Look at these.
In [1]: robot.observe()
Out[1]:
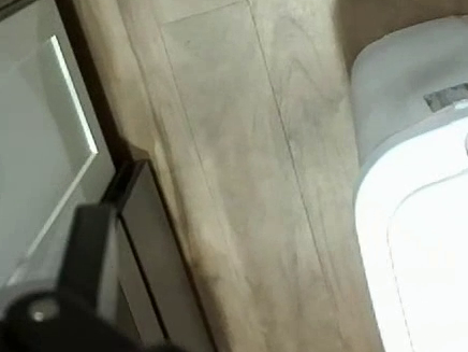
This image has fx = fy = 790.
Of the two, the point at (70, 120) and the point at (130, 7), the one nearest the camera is the point at (70, 120).
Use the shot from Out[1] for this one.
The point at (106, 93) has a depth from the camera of 1.32 meters.
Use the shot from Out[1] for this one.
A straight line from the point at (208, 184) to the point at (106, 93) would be 0.23 meters long.
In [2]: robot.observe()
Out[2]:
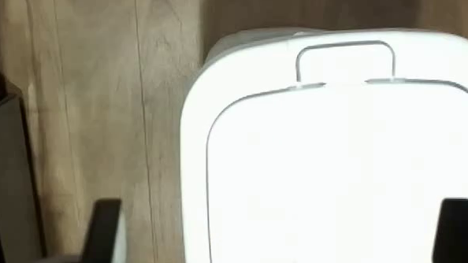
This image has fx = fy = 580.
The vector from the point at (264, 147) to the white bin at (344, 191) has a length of 0.09 meters.
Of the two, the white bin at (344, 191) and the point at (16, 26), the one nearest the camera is the white bin at (344, 191).
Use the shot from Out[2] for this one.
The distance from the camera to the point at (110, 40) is 1.09 meters.
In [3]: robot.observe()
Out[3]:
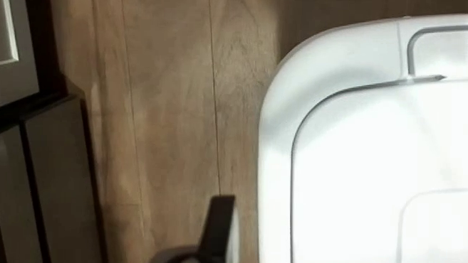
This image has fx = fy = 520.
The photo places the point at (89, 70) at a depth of 0.98 meters.
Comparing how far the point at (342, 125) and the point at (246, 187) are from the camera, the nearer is the point at (342, 125).
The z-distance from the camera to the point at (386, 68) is 0.37 meters.
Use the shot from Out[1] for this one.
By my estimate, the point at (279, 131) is 1.33 meters from the camera.
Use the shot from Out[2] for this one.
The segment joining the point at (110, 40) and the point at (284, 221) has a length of 0.65 meters.
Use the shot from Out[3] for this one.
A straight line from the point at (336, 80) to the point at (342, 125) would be 0.03 meters long.
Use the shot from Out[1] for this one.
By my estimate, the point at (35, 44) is 1.03 meters from the camera.
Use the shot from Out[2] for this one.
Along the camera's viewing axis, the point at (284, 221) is 0.57 meters out.
